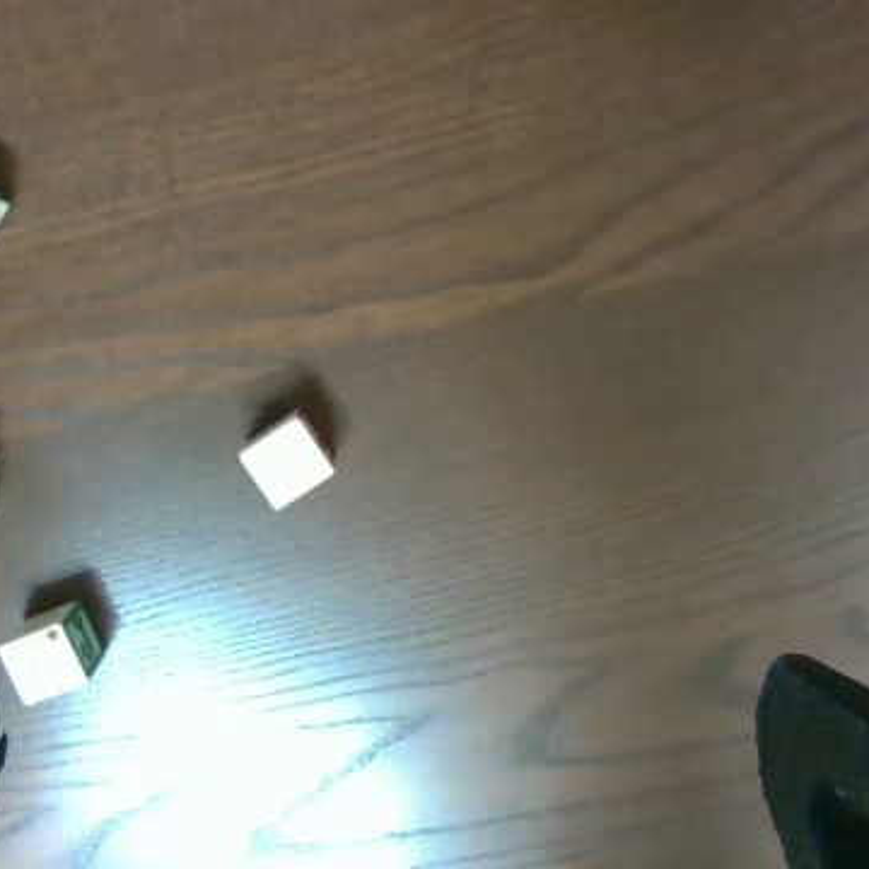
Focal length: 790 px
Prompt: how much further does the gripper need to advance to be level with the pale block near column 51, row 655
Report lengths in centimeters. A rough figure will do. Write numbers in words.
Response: Twenty centimetres

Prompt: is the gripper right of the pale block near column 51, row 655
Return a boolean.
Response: True

